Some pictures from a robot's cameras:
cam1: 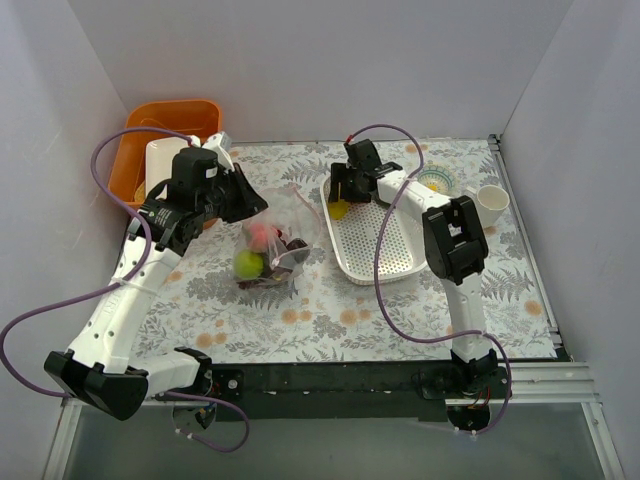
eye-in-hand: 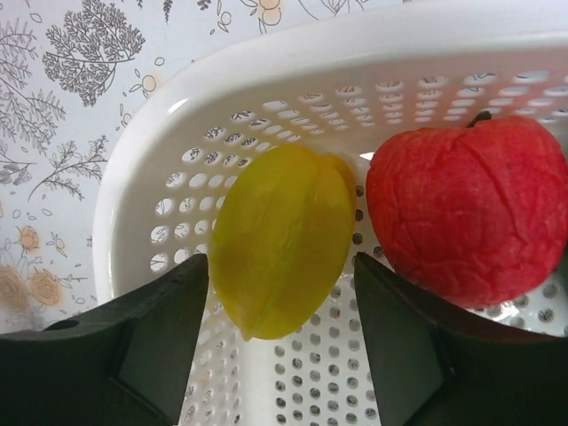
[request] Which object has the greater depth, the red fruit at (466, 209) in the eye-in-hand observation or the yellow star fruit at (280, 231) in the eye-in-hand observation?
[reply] the yellow star fruit
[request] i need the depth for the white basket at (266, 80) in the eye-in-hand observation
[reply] 0.092 m
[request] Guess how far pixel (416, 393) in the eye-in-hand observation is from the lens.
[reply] 0.079 m
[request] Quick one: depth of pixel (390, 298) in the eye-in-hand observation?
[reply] 0.099 m
